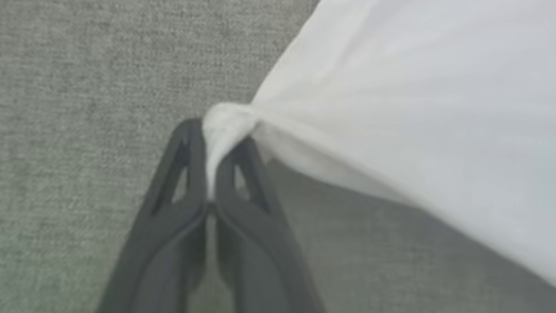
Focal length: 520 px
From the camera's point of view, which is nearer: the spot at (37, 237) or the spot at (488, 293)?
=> the spot at (37, 237)
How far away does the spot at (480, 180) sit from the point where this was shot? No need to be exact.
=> roughly 14 centimeters
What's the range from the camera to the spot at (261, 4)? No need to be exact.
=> roughly 14 centimeters
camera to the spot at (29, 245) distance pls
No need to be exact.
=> roughly 11 centimeters
